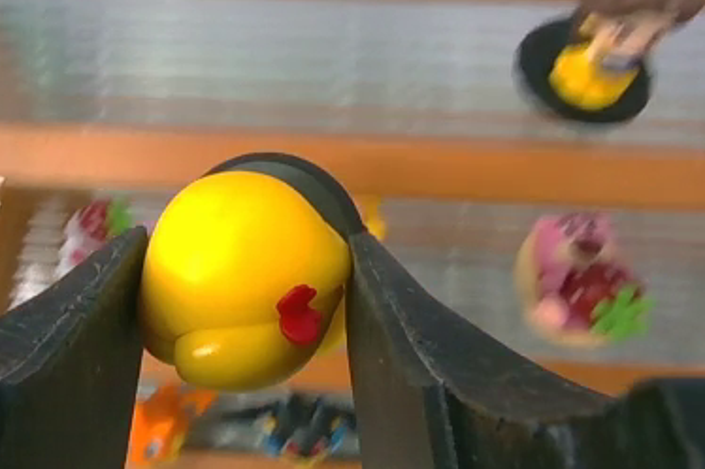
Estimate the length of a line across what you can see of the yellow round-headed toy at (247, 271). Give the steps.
True span ~ 3.5 cm
Edge pixels: (148, 252), (344, 291)
Apparent span = sqrt((344 - 148)**2 + (291 - 252)**2) = 200 px
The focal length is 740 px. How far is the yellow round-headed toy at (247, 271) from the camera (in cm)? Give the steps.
Distance = focal length * true span / apparent span = 740 * 3.5 / 200 = 12.9 cm
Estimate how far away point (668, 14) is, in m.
0.216
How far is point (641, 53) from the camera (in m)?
0.230
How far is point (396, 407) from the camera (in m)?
0.085
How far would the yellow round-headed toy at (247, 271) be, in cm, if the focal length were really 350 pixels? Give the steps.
Distance = focal length * true span / apparent span = 350 * 3.5 / 200 = 6.1 cm
